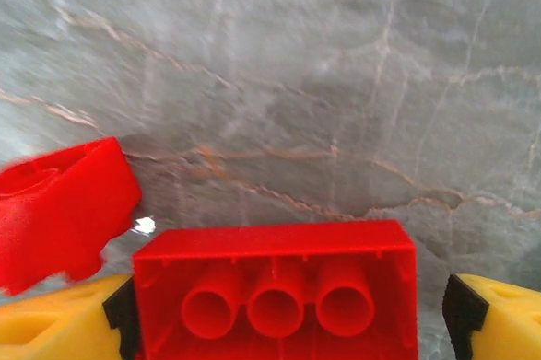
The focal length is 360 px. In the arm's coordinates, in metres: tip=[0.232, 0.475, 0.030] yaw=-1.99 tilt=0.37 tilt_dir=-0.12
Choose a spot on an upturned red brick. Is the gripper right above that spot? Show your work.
Upturned red brick: pixel (276, 301)
Spot straight below the gripper: (294, 290)
Gap right in the image ≈ -0.003 m
Gap up in the image ≈ 0.003 m
Image right, in the arm's axes = (cos(yaw), sin(yaw)) = (cos(-1.99), sin(-1.99)) = (-0.407, -0.913)
Image up, in the arm's axes = (-sin(yaw), cos(yaw)) = (0.913, -0.407)
Move = gap right × image right + gap up × image up = -0.003 × (-0.407, -0.913) + 0.003 × (0.913, -0.407) = (0.004, 0.002) m
New position = tip + move = (0.232, 0.475) + (0.004, 0.002) = (0.236, 0.477) m
Distance to move = √(0.004² + 0.002²) = 0.004 m
Lined up (within 0.02 m)? 0.004 < 0.02, so yes
